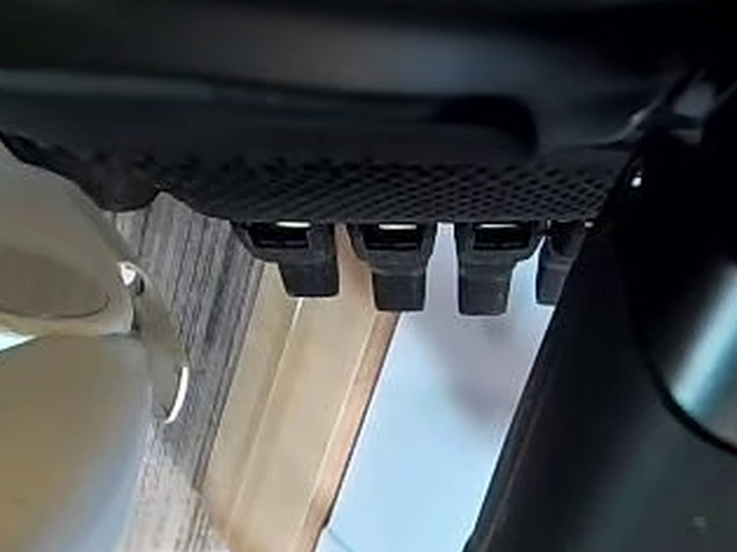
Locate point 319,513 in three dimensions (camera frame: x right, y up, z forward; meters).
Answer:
(-0.041, -0.196, 0.578)

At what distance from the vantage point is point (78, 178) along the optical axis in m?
0.556

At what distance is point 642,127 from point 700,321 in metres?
0.015

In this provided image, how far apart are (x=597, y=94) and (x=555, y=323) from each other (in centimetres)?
1.9

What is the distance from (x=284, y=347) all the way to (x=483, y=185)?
1.882 ft

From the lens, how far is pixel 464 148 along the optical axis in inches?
2.23

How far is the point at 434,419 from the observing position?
1.610 ft

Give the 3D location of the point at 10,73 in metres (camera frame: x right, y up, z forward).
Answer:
(-0.024, 0.014, 0.055)

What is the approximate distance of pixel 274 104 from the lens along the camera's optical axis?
0.173 ft

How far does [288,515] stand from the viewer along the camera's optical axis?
1.945 ft

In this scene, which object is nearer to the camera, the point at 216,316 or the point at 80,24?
the point at 80,24

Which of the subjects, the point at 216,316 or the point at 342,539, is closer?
the point at 342,539

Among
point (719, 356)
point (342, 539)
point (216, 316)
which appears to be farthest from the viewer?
point (216, 316)

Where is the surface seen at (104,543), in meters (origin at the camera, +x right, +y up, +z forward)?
(-0.060, -0.061, 0.164)

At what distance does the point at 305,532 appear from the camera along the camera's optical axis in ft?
1.906

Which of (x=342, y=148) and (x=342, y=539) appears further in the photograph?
(x=342, y=539)

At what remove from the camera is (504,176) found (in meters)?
0.075

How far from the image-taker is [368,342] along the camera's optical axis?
537 mm

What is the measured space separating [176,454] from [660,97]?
72.9 centimetres

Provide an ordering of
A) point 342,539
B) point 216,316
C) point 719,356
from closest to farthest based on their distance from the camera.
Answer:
point 719,356
point 342,539
point 216,316

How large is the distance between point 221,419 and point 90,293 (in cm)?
46.0

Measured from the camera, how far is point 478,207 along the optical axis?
0.085 m
